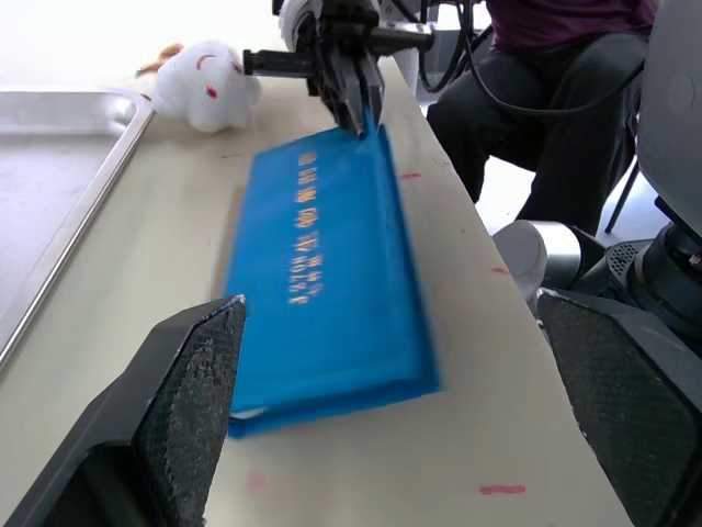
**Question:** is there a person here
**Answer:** yes

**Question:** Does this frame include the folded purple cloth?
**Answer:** no

